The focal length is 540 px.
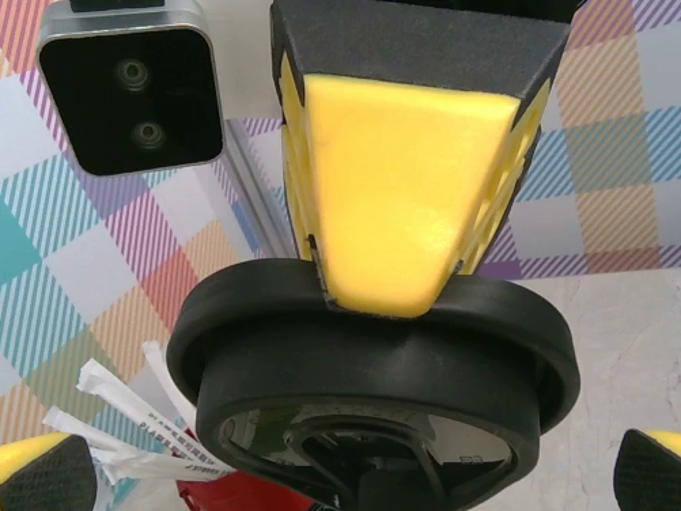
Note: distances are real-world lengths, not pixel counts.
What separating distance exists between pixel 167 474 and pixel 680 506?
1.105 feet

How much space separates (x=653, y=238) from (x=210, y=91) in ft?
2.197

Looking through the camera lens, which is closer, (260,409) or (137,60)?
(260,409)

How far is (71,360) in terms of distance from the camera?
58.1 cm

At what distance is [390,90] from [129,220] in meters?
0.646

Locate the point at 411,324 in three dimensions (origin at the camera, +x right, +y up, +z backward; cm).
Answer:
(1.1, -1.1, -8.6)

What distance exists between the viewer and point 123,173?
15.7 centimetres

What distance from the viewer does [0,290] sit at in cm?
52.7

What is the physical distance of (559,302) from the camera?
0.613m

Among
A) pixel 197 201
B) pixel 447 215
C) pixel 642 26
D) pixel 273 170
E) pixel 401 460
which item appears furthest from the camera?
pixel 273 170

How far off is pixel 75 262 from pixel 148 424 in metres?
0.259

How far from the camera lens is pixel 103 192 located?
64.2 cm

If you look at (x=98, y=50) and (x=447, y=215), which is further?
(x=98, y=50)

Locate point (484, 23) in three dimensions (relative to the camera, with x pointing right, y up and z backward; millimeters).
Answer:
(27, 43, -98)

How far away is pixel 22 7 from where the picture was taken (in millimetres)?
575

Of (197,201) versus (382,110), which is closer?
(382,110)

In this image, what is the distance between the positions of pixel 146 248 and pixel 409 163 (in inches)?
25.96

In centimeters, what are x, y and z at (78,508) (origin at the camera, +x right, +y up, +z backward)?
(-4.4, -4.3, -8.9)

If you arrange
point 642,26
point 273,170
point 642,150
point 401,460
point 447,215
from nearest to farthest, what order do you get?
point 447,215 → point 401,460 → point 642,26 → point 642,150 → point 273,170

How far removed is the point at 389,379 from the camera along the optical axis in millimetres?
82

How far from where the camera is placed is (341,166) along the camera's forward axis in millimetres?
81

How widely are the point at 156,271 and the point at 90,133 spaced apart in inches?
22.83

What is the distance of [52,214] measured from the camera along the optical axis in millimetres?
583
